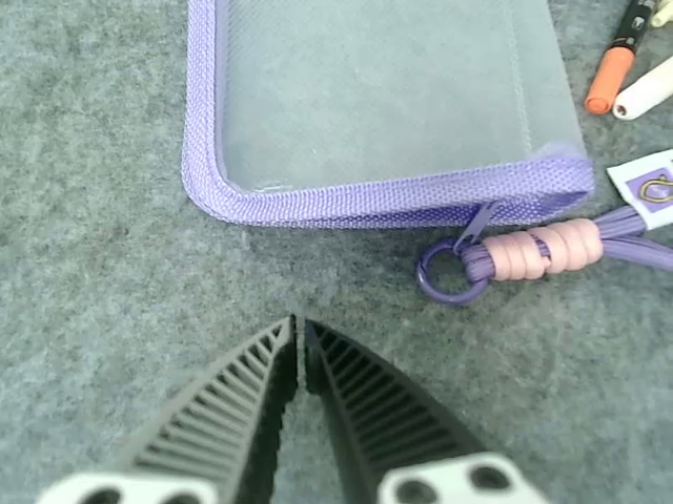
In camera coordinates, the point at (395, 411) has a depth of 9 centimeters.
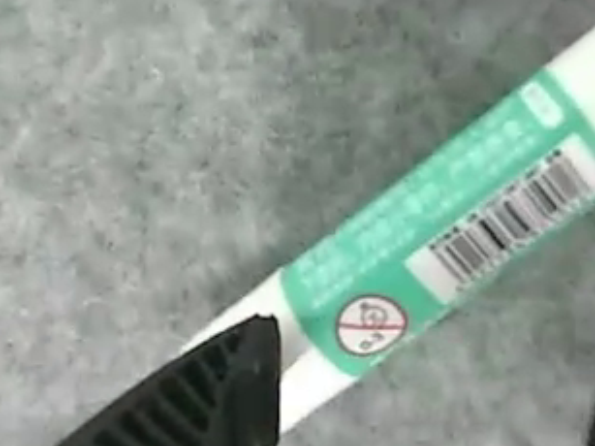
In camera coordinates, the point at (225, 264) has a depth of 14 centimeters.
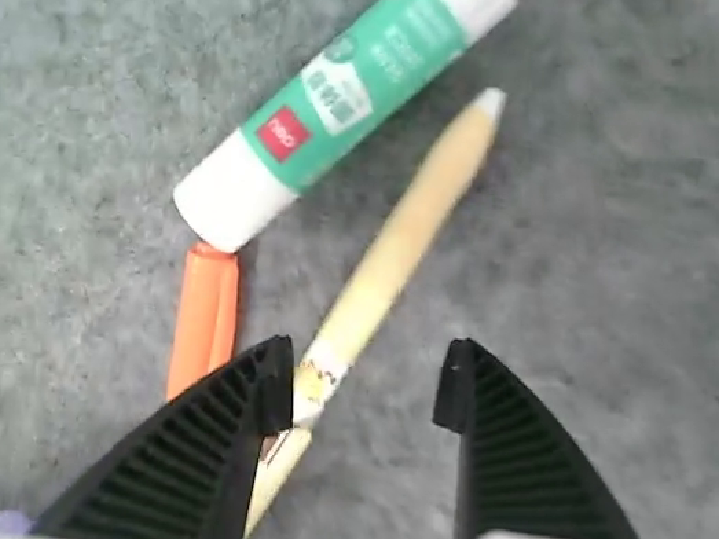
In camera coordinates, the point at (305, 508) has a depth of 16 centimeters.
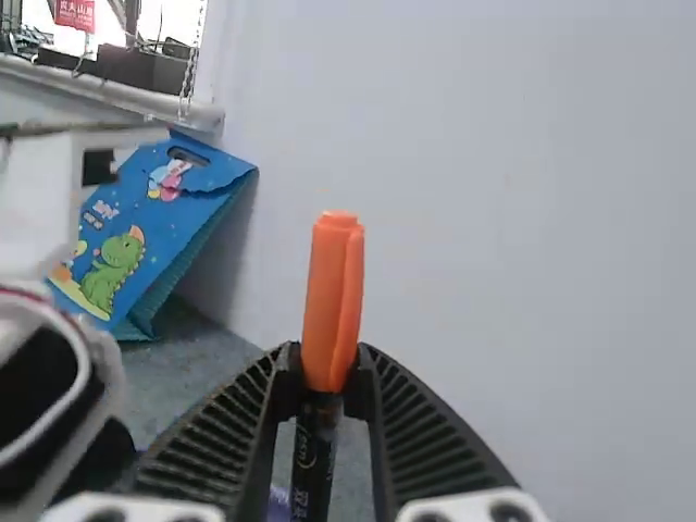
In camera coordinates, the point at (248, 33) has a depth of 59 centimeters.
